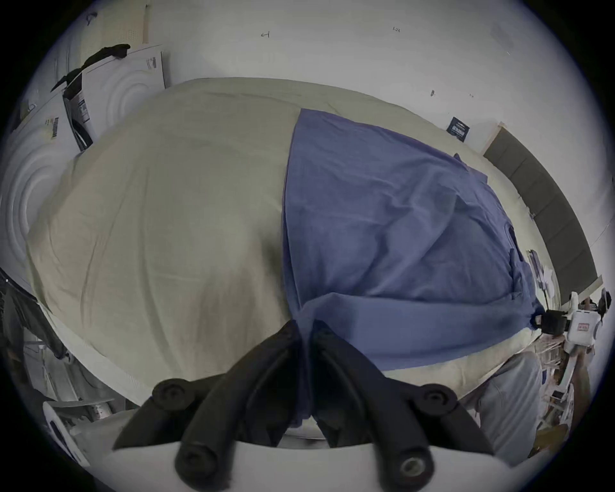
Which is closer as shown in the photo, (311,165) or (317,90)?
(311,165)

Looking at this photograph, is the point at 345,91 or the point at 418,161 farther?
the point at 345,91

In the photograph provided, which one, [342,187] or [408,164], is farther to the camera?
[408,164]

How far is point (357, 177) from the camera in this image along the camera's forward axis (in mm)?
235

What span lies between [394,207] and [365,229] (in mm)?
68

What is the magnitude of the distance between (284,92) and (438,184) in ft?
1.722

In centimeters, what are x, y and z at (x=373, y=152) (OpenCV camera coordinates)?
(11.4, -16.5, 27.7)

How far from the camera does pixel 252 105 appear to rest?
1.098ft

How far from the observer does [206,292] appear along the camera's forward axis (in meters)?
0.137

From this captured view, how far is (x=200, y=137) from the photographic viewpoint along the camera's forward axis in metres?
0.242

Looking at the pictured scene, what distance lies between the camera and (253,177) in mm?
204

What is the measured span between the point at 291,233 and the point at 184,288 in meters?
0.113

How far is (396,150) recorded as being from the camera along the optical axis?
0.974ft

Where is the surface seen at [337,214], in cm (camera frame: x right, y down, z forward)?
(3.2, -3.5, 19.6)

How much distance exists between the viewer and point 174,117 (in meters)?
0.291

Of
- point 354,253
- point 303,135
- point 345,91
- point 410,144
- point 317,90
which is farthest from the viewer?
point 345,91

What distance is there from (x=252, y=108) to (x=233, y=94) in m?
0.193

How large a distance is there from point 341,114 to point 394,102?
2.451 ft

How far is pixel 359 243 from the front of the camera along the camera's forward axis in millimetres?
185

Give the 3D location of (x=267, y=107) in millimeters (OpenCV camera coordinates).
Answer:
(-93, -325, 336)

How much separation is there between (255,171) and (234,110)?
0.848ft

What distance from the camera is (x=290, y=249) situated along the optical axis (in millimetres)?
169

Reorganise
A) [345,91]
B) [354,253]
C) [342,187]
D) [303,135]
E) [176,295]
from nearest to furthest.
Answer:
[176,295], [354,253], [342,187], [303,135], [345,91]
